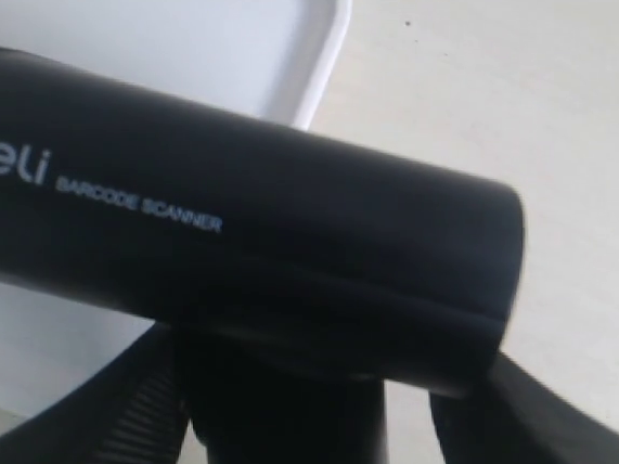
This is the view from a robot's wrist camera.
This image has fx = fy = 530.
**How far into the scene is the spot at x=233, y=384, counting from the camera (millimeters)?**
approx. 100 mm

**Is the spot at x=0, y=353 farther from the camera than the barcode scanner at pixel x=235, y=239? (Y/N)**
Y

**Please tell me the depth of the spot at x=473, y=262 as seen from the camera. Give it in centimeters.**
approx. 7.9 cm

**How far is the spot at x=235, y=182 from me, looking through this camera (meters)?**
approx. 0.078 m

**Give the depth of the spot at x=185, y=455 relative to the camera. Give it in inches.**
approx. 7.4 in

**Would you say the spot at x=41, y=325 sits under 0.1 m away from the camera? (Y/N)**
N

